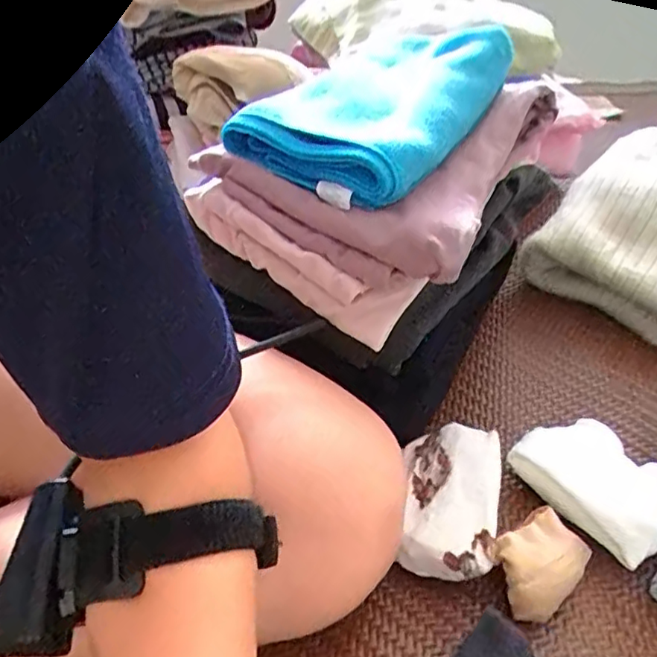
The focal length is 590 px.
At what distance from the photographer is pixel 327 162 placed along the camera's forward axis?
0.34 meters

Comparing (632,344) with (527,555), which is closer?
(527,555)

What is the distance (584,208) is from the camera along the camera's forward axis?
53.7 cm

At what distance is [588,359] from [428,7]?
365 mm

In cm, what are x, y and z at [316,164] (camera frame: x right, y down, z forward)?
(-0.7, -9.8, 35.0)

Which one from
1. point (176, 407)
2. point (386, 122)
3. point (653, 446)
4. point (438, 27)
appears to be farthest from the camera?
point (438, 27)

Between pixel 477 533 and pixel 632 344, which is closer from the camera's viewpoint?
pixel 477 533

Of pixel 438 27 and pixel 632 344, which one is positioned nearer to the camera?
pixel 632 344

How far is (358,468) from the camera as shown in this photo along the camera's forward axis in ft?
0.97

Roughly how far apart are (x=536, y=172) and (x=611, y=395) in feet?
0.61

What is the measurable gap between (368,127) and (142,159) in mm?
201

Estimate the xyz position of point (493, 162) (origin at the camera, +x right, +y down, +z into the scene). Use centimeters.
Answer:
(10.2, -10.2, 36.2)

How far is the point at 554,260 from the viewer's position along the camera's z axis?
52.3 cm

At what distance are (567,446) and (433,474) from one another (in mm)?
98

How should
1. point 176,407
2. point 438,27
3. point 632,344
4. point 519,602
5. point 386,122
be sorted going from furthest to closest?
1. point 438,27
2. point 632,344
3. point 386,122
4. point 519,602
5. point 176,407

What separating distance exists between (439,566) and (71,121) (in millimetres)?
289

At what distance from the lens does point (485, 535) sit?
333mm

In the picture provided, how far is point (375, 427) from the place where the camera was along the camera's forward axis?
0.33 meters

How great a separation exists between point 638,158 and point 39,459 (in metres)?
0.63

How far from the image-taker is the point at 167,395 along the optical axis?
0.23m

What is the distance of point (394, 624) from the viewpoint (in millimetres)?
332

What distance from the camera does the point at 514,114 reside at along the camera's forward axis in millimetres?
380

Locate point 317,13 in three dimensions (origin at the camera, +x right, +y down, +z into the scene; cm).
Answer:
(-1.2, -33.7, 62.8)
